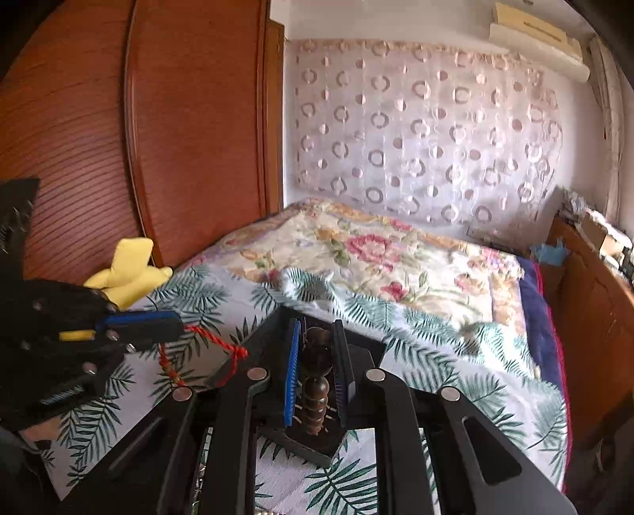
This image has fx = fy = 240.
depth to the black jewelry box seen at (273, 317): 0.26 metres
further back: the surface at (291, 194) or the wooden wardrobe seen at (158, 138): the surface at (291, 194)
the black jewelry box seen at (273, 317) ↔ the wooden wardrobe seen at (158, 138) distance: 0.83 metres
range to the surface at (348, 161): 1.92 metres
the surface at (213, 309) camera distance: 0.34 metres
depth of the surface at (250, 161): 1.15 metres
the surface at (384, 140) range from camera: 1.69 metres
the surface at (371, 114) depth from viewpoint: 1.62 metres
